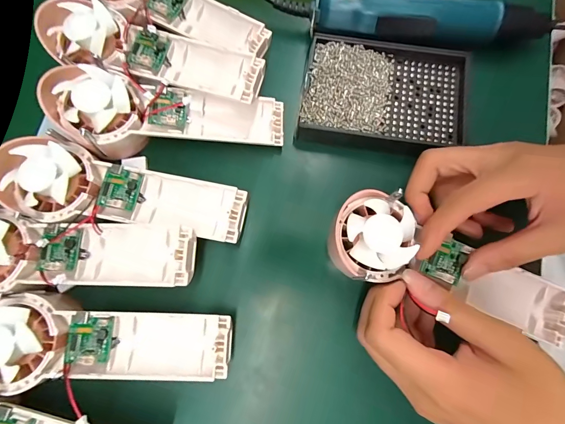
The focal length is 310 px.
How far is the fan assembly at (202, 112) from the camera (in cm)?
25.6
